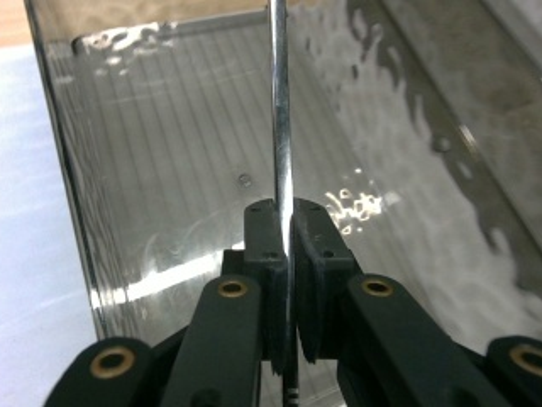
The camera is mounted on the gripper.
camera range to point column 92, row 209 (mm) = 157
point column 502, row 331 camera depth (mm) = 207
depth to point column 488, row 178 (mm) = 218
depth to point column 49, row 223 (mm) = 183
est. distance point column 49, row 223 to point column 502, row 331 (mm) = 249
